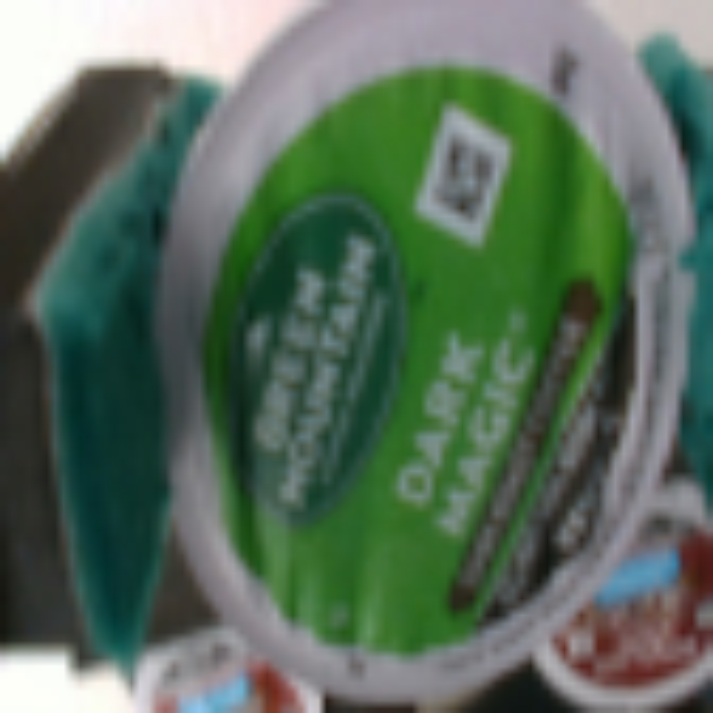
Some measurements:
How far is the point at 301,250 to the kcup at pixel 394,309? [centimeters] 1.8 centimetres
Between the point at 335,394 and the point at 309,454, how far is it? [centimeters] 1.2 centimetres
How far back from the lens is the kcup at pixel 394,309? [centimeters] 10.3 centimetres
Is it more than 6 centimetres from the camera to the point at 335,394? Answer yes or no. yes
Estimate the camera's range to the point at 369,301. [centimeters] 10.2 centimetres
Range to the point at 309,454? [centimeters] 10.9 centimetres
Say the depth of the point at 505,250. [centimeters] 10.2 centimetres
Please report the distance between the lens and the point at 301,250. [centimeters] 9.8 centimetres
